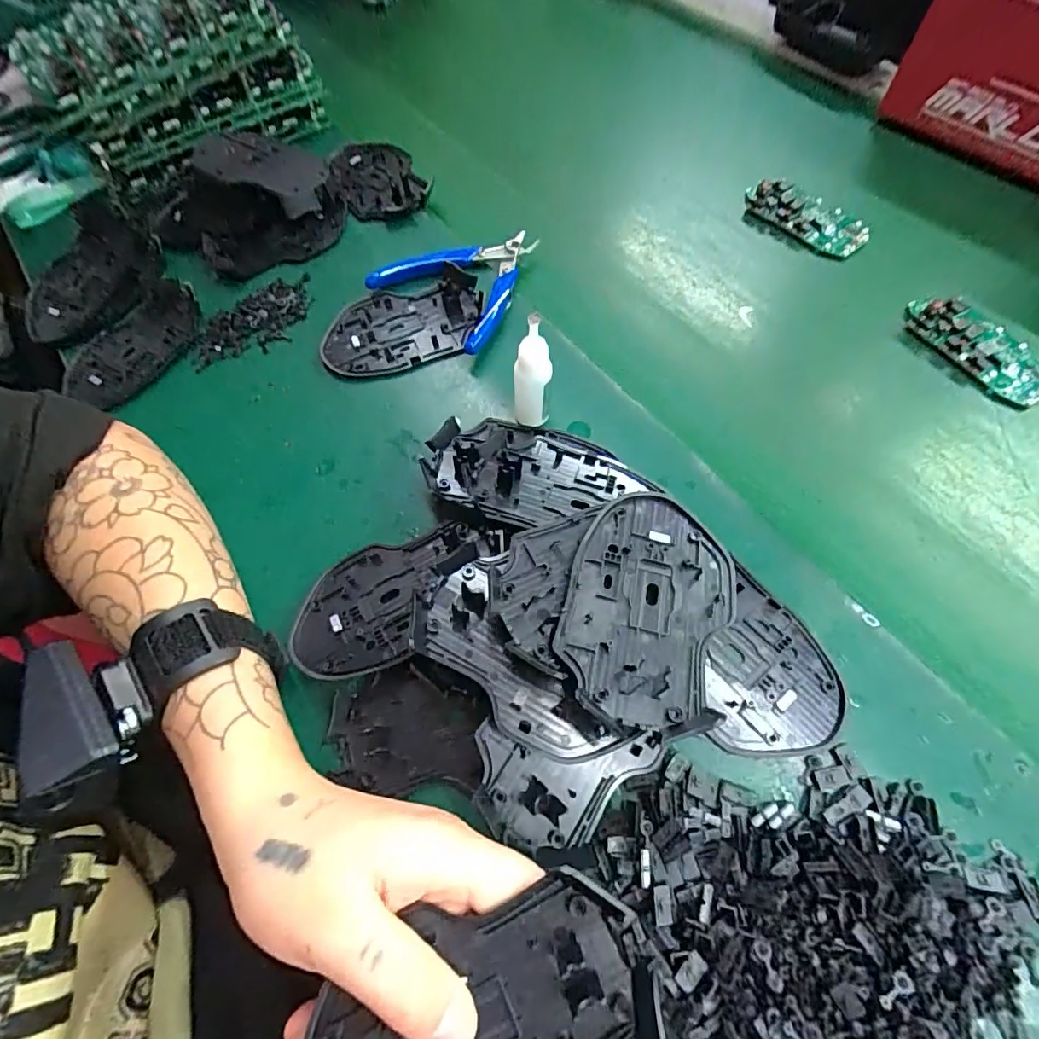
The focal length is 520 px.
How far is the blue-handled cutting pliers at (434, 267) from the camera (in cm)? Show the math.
Opposite edges: (370, 272), (485, 346)
Actual size across the line of sight ≈ 10.1 cm
Apparent size = √((485 − 370)² + (346 − 272)²) = 137 px
Depth = focal length × actual size / apparent size = 520 × 10.1 / 137 = 38.3 cm
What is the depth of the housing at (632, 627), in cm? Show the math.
Opposite edges: (643, 493), (643, 729)
Actual size across the line of sight ≈ 10.8 cm
Apparent size = 729 − 493 = 236 px
Depth = focal length × actual size / apparent size = 520 × 10.8 / 236 = 23.8 cm
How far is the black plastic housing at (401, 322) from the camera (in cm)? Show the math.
Opposite edges: (319, 357), (483, 298)
Actual size across the line of sight ≈ 12.4 cm
Apparent size = √((483 − 319)² + (357 − 298)²) = 174 px
Depth = focal length × actual size / apparent size = 520 × 12.4 / 174 = 37.1 cm
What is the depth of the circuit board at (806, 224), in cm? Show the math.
Opposite edges: (748, 188), (860, 248)
Actual size across the line of sight ≈ 9.9 cm
Apparent size = √((860 − 748)² + (248 − 188)²) = 127 px
Depth = focal length × actual size / apparent size = 520 × 9.9 / 127 = 40.5 cm
